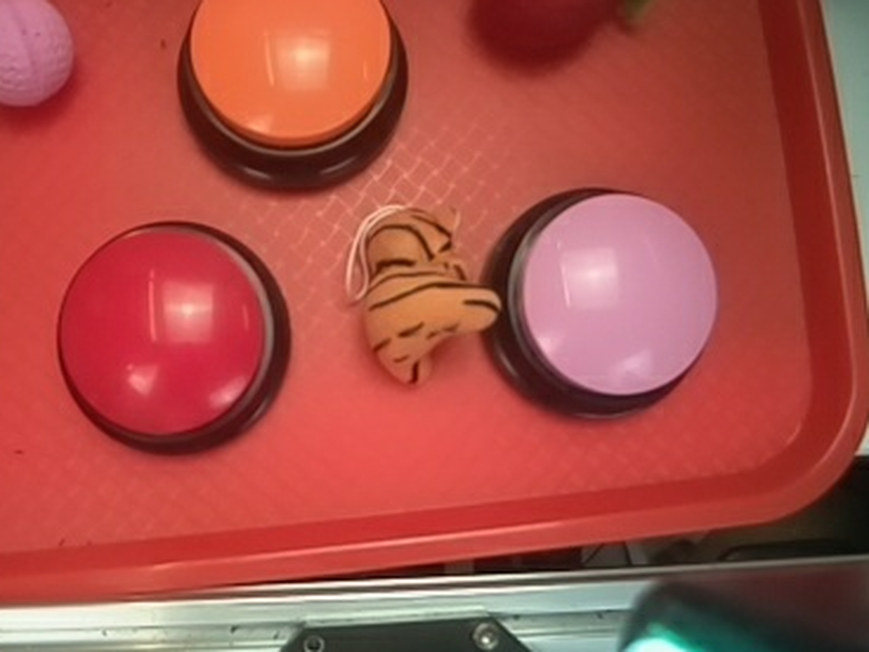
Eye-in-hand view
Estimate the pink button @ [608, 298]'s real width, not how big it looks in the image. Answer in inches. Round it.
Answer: 3 inches
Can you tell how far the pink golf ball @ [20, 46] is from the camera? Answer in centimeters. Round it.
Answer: Somewhere near 28 centimeters.
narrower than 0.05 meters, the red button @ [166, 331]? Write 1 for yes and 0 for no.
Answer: 0
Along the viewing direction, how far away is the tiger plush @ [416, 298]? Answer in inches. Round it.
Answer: The depth is 11 inches.
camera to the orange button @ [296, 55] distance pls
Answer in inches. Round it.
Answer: I'd estimate 11 inches.
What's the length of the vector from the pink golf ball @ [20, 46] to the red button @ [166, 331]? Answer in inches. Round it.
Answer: About 5 inches.
